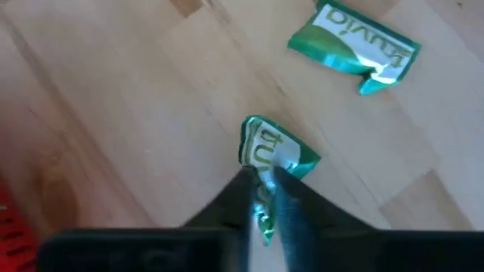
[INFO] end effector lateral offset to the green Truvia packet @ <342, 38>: Right 0.032 m
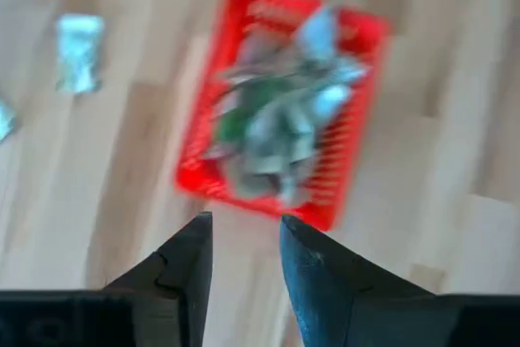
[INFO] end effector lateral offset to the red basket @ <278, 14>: Right 0.034 m
